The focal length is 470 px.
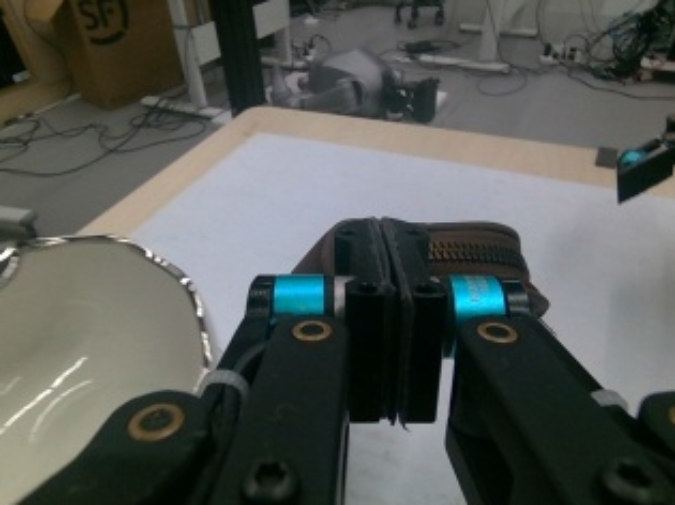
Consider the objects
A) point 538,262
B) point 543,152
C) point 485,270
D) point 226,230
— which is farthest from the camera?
point 543,152

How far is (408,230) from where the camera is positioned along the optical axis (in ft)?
0.344

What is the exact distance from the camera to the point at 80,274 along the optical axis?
0.231m

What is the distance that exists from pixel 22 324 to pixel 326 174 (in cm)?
31.2

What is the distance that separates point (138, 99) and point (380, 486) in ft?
8.215

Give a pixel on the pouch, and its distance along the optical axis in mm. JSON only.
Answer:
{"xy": [476, 255], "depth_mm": 131}

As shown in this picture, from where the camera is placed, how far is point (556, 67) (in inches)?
96.36

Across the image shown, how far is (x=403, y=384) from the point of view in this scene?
0.276 feet

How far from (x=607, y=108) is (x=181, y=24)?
1869 millimetres

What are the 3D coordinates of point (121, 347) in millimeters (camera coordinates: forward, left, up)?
(244, 114, -50)

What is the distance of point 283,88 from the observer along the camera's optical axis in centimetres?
207.4

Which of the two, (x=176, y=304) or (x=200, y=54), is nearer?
(x=176, y=304)

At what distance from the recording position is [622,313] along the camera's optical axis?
0.313 m

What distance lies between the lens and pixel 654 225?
1.271ft

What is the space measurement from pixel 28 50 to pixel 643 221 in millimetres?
2639

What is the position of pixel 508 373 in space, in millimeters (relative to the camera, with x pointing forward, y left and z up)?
(62, -23, -16)

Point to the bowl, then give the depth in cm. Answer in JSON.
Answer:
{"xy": [22, 341], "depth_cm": 22.3}

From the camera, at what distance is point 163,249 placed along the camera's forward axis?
1.281 ft

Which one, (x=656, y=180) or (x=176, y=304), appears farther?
(x=656, y=180)
